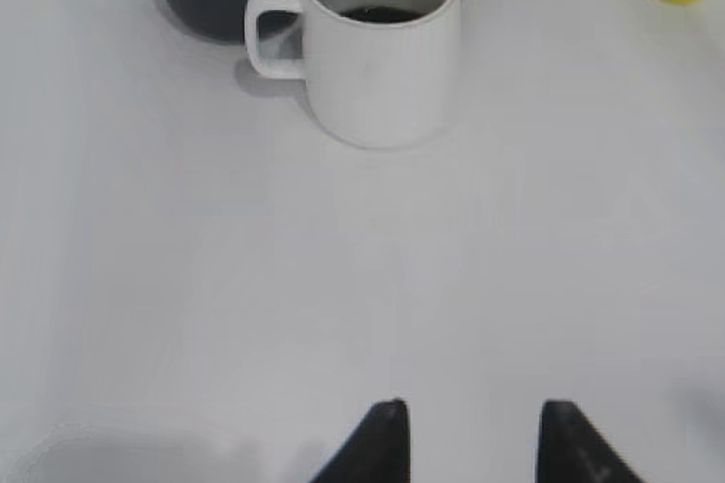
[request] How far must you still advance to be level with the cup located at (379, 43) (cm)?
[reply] 26.9
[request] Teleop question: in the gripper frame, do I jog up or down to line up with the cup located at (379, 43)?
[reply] up
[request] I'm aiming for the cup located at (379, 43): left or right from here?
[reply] left
